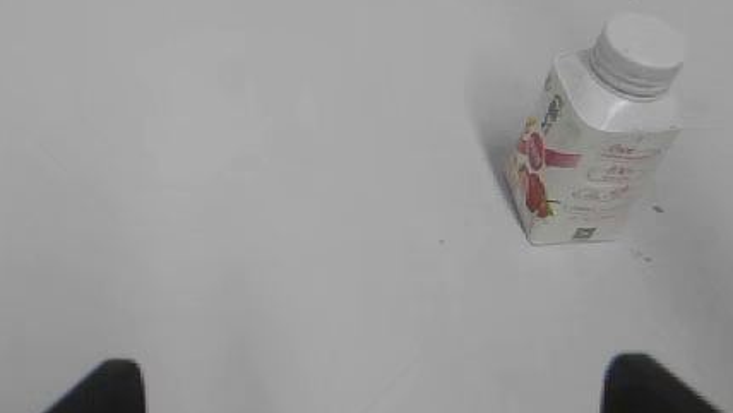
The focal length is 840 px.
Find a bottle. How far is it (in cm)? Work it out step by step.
Location: (593, 151)
Opposite edges: (538, 102), (659, 164)
Apparent size = √((659 - 538)² + (164 - 102)²) = 136 px
Real size ≈ 6.0 cm
Distance from the camera = focal length · real size / apparent size = 840 · 6.0 / 136 = 37.1 cm
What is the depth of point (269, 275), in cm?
41.4
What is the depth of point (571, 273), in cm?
42.7
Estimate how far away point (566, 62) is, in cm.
37.6
